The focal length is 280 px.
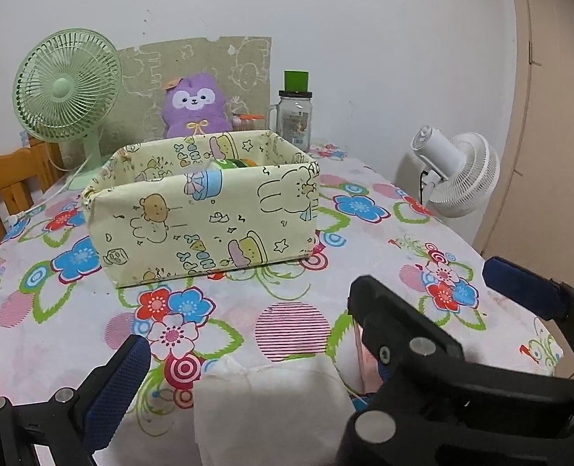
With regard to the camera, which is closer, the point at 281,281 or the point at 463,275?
the point at 281,281

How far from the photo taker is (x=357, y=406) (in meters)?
0.145

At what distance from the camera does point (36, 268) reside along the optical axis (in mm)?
227

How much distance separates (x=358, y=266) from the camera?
0.880ft

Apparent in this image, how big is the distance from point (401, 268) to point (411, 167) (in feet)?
2.421

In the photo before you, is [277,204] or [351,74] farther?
[351,74]

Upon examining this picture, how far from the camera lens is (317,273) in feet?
0.839

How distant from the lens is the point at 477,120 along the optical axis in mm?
854

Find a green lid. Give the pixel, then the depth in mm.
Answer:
[297, 82], 516 mm

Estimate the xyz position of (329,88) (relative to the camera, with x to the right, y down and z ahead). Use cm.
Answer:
(12.0, -39.3, 66.6)

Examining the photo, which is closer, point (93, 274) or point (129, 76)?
point (93, 274)

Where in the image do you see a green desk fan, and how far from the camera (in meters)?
(65,89), 0.294 meters

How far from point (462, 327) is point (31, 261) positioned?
1.614 ft

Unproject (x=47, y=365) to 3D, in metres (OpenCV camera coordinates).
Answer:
(-0.189, 0.101, 0.135)

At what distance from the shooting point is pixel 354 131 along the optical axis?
2.474 feet

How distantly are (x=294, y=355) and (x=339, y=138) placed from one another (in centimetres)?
69.4

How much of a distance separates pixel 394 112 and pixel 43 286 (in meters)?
0.920

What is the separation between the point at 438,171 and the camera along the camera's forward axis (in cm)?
70.3

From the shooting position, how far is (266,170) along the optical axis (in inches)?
8.08

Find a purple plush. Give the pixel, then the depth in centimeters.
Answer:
(195,103), 50.5 centimeters

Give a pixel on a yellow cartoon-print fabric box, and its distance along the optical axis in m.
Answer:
(206, 219), 0.207 m

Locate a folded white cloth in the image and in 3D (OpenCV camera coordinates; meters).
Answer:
(268, 415), at (-0.008, 0.093, 0.117)

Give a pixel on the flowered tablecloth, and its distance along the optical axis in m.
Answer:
[50,348], 0.149 m
